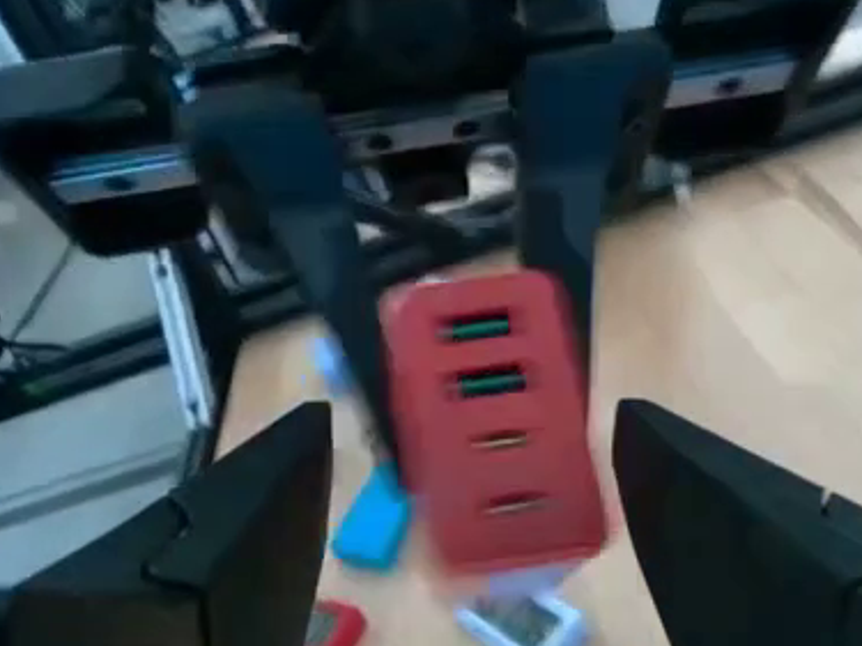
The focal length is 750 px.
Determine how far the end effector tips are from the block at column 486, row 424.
2 mm
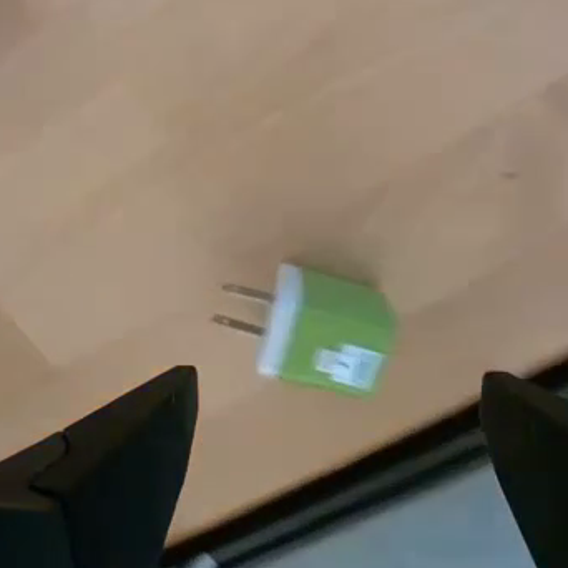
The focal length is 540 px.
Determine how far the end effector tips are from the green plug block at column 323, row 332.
58 mm
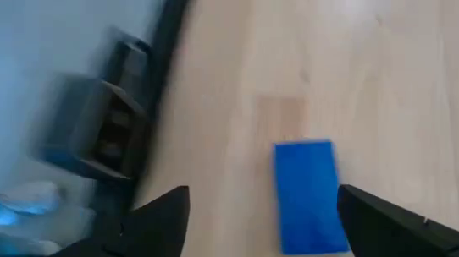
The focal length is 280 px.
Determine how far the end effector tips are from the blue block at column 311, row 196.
53 mm
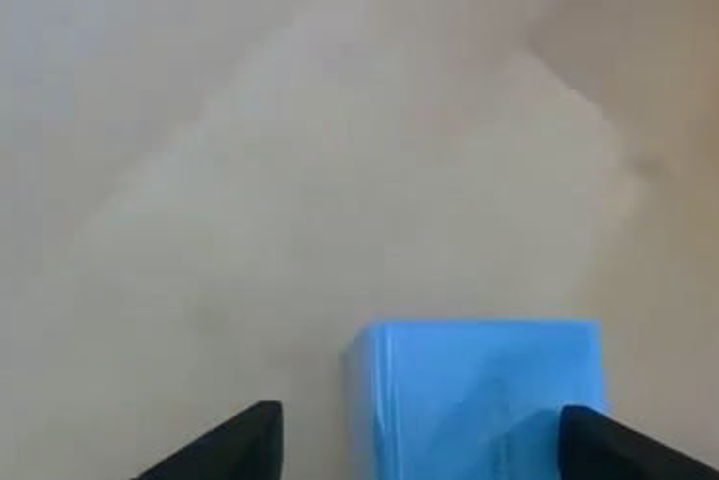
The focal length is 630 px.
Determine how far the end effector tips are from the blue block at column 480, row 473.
13 mm
